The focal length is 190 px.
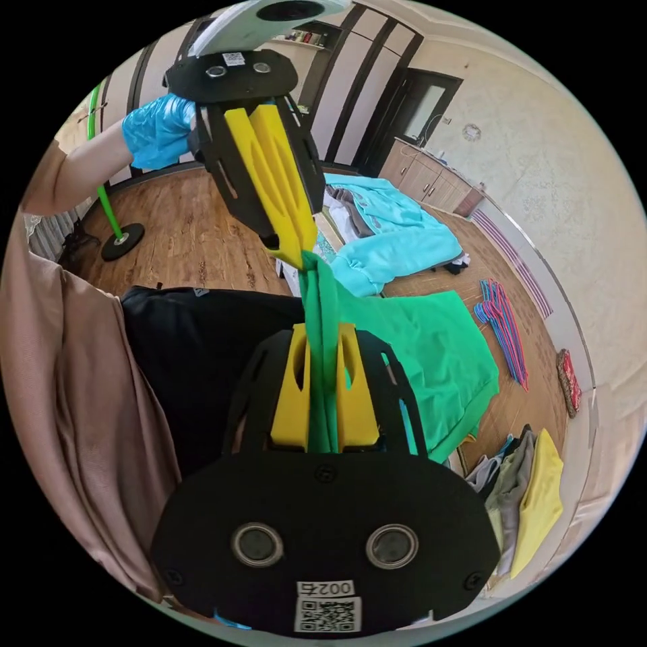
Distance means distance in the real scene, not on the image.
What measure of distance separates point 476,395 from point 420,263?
0.36 metres

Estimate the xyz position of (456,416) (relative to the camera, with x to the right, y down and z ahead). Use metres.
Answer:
(0.238, 0.161, 0.274)

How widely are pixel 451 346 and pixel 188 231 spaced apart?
152.3cm

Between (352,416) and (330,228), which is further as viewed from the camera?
(330,228)

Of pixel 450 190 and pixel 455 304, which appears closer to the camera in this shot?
pixel 455 304

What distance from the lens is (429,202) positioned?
140.8 cm

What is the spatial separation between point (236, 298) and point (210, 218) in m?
1.37

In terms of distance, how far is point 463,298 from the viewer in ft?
1.71

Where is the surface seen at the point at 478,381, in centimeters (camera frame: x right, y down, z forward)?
(34.3, 12.0, 33.2)

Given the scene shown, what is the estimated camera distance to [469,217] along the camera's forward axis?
1363 mm

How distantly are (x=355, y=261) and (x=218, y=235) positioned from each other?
1104 mm

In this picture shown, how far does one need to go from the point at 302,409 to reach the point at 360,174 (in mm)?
3405

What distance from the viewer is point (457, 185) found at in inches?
43.76

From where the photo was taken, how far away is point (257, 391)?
2.87 inches

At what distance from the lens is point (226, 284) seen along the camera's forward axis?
886 millimetres

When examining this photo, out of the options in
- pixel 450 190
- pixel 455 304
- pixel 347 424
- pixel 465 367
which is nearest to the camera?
pixel 347 424

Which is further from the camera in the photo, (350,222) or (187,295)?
(350,222)

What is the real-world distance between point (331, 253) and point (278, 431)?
0.42 metres

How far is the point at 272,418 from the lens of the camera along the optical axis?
0.07 meters

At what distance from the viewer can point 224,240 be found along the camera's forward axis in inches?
40.20

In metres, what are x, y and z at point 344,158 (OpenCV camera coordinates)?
(0.263, -2.511, 2.129)

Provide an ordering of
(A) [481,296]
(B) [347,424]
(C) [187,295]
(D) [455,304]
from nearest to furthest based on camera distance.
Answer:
(B) [347,424] < (C) [187,295] < (D) [455,304] < (A) [481,296]

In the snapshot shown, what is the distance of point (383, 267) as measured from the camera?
0.39 m
